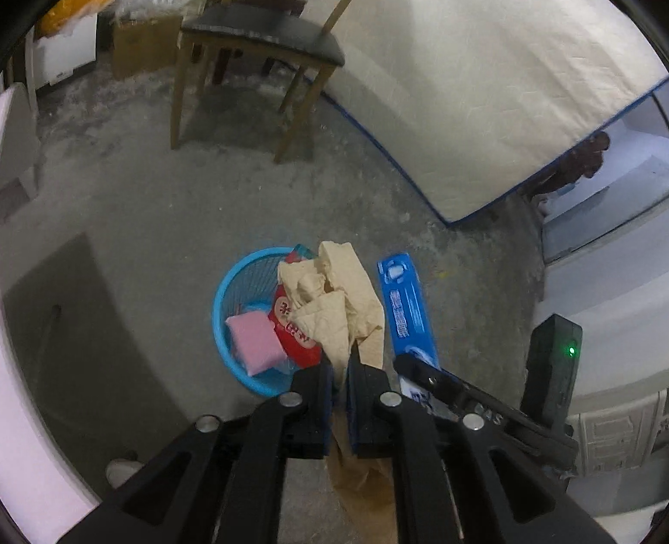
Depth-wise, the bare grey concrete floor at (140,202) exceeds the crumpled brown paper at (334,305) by 43.0cm.
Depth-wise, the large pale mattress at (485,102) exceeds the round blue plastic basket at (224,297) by 34.5cm.
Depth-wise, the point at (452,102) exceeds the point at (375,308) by 67.5cm.
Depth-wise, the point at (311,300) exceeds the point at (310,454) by 5.3cm.
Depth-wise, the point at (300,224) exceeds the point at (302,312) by 63.5cm.
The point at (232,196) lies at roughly 67.5cm from the camera.
